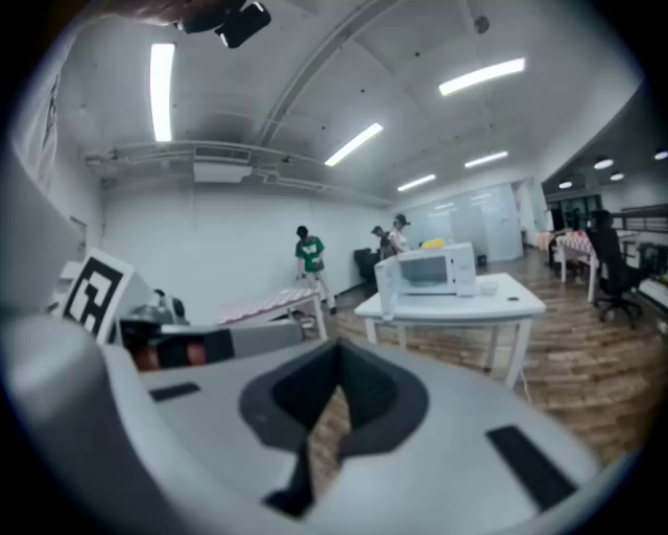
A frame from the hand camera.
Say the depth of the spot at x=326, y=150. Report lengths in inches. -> 133.9
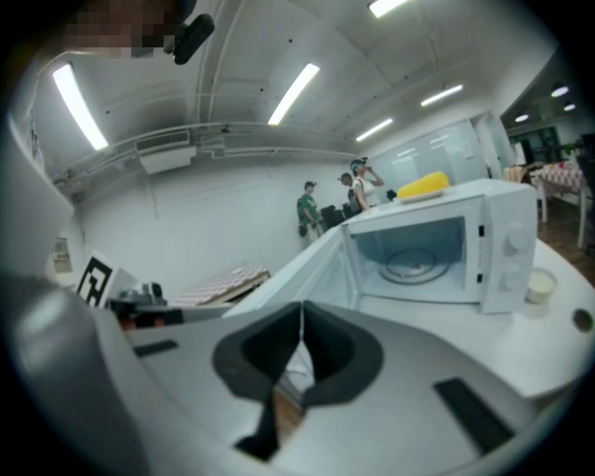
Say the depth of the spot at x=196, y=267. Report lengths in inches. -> 88.7
